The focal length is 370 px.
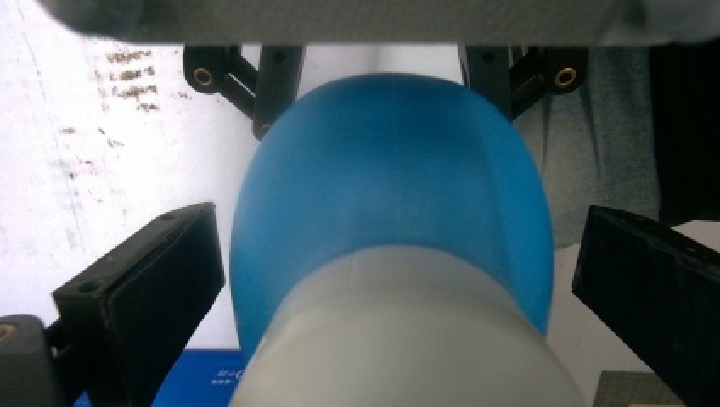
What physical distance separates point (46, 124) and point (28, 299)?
0.471 feet

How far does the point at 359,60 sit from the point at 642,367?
129.8 centimetres

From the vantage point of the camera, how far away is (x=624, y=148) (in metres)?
0.357

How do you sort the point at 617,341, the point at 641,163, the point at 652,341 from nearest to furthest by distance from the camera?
the point at 652,341 < the point at 641,163 < the point at 617,341

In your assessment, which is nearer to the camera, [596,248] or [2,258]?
[596,248]

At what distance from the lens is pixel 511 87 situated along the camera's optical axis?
89 millimetres

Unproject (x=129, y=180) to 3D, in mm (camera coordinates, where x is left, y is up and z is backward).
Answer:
(165, 17, -262)

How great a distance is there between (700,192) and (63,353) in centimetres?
48.4

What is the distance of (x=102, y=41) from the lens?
23.6cm

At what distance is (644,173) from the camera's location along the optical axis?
0.359 meters

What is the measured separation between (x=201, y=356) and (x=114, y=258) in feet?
0.831

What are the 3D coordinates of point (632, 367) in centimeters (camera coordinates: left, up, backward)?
(-79.2, -47.6, -106.4)

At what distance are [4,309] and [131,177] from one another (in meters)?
0.161

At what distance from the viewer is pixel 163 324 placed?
84 millimetres

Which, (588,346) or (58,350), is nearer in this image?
(58,350)

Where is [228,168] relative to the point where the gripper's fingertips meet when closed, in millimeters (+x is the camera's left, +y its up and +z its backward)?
(103, 32, -146)

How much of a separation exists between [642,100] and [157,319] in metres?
0.418

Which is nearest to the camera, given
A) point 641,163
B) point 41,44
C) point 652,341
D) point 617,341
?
point 652,341

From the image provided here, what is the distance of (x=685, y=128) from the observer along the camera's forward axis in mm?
330

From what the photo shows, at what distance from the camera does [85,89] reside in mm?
244

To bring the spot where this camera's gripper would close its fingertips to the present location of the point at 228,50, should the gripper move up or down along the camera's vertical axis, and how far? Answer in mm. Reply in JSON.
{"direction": "up", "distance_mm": 43}

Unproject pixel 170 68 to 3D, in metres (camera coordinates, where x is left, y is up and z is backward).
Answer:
(0.125, 0.089, -0.240)

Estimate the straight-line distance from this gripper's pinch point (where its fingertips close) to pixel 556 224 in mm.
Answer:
345

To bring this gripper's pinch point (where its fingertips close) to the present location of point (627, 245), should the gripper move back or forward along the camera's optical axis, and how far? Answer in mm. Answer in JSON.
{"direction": "back", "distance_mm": 25}

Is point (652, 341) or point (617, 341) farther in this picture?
point (617, 341)

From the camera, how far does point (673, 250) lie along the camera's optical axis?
7.9cm

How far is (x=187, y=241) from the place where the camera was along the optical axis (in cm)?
9.3
